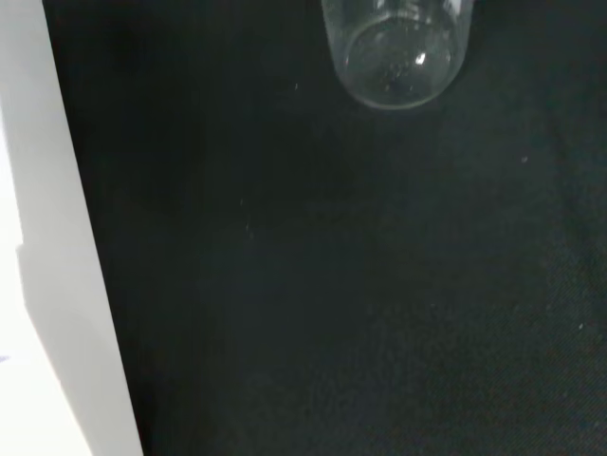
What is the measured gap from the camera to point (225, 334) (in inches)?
7.62

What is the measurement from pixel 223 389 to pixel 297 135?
96 mm

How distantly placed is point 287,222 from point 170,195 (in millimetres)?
47

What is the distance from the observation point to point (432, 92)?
21.4 centimetres

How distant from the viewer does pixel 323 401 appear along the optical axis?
0.593 ft

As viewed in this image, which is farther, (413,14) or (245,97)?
(245,97)

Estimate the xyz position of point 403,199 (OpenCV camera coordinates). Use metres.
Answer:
(0.034, -0.011, 0.203)

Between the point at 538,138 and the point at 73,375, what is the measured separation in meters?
0.167

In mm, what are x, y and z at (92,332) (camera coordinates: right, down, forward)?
(-62, 30, 170)

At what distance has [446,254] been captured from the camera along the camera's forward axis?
19.3cm

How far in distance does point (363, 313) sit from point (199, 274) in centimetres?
5.9

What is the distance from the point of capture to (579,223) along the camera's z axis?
0.627 ft

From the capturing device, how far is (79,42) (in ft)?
0.832

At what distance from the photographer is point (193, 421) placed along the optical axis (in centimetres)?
18.4

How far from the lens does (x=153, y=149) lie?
0.743ft

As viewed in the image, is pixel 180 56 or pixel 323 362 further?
pixel 180 56

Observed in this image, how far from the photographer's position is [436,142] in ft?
0.690

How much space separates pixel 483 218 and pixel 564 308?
0.038 metres

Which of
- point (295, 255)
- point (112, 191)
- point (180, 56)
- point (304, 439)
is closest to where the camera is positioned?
point (304, 439)

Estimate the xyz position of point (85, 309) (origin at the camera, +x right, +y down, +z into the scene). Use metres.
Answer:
(-0.065, 0.024, 0.173)

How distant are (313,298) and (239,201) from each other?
4.7 cm

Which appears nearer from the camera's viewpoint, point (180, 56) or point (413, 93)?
point (413, 93)

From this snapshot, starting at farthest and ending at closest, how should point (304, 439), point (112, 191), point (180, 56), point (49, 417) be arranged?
point (180, 56), point (112, 191), point (304, 439), point (49, 417)
